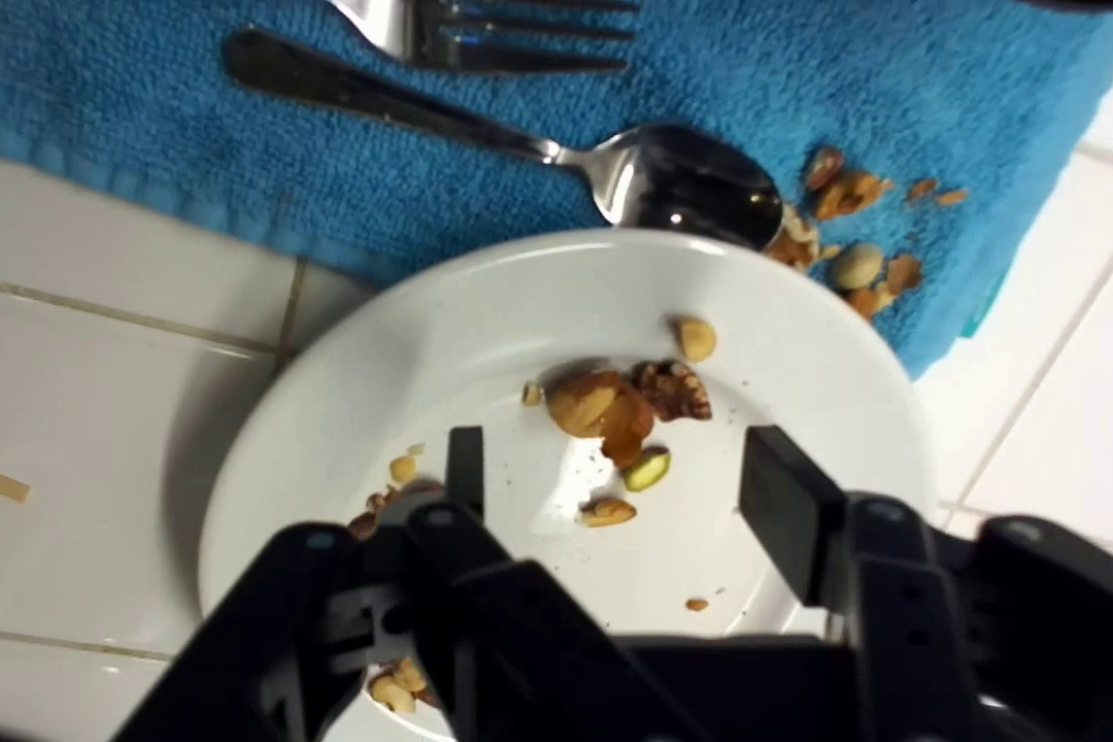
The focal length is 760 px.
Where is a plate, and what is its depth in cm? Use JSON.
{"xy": [331, 403], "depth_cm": 19.0}
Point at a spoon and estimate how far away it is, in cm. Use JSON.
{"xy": [692, 187], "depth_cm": 18.9}
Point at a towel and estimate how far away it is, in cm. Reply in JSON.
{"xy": [126, 156], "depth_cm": 17.2}
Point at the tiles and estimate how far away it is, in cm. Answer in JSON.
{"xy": [22, 577], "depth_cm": 21.8}
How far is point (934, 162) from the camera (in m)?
0.195
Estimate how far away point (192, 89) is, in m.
0.169
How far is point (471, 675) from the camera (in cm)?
10.3
